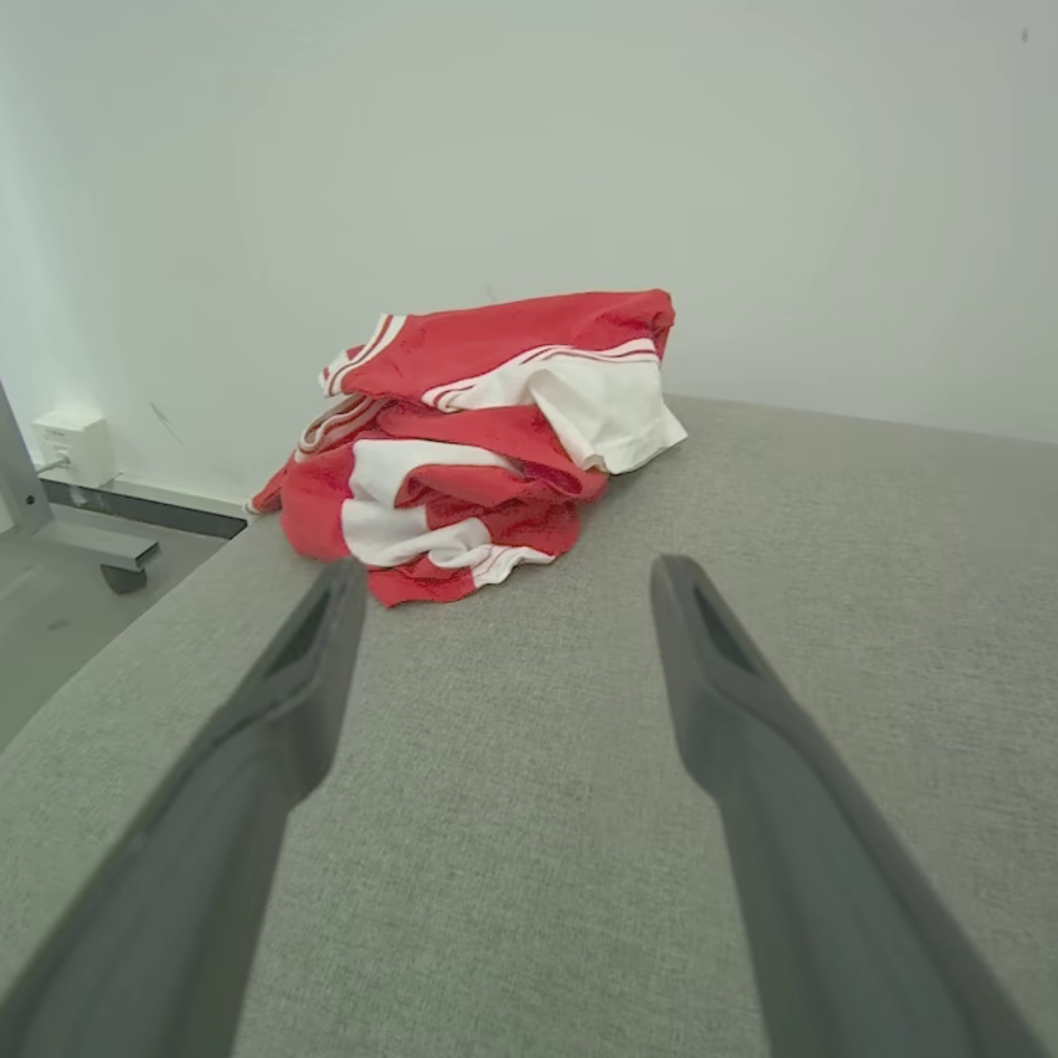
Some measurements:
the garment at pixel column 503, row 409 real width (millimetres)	229
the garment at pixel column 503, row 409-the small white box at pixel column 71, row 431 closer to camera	garment
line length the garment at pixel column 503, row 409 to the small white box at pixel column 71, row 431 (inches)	30.7
